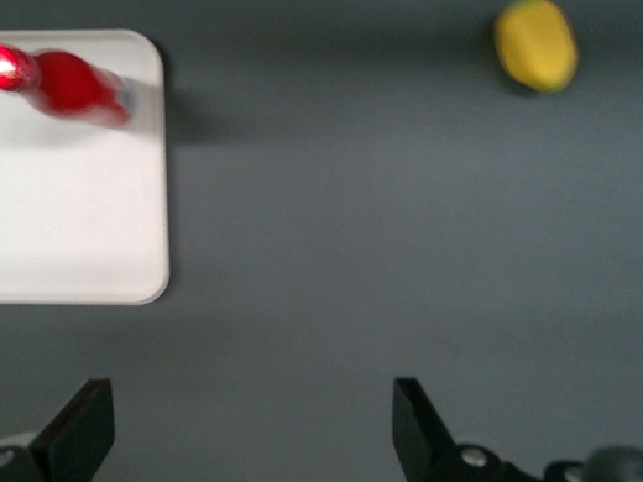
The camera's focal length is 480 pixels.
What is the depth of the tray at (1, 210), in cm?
48.0
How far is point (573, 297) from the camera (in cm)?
49.2
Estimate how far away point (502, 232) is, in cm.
48.4
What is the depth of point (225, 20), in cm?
46.0
